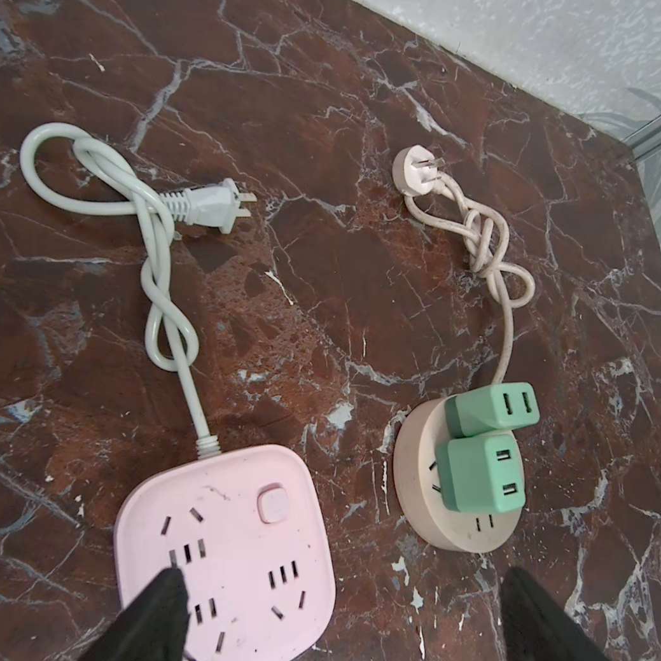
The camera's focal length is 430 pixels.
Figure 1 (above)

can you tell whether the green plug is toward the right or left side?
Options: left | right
right
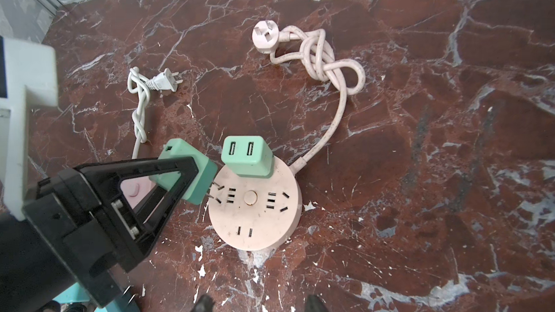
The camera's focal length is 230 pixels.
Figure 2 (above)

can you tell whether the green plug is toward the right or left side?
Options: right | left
left
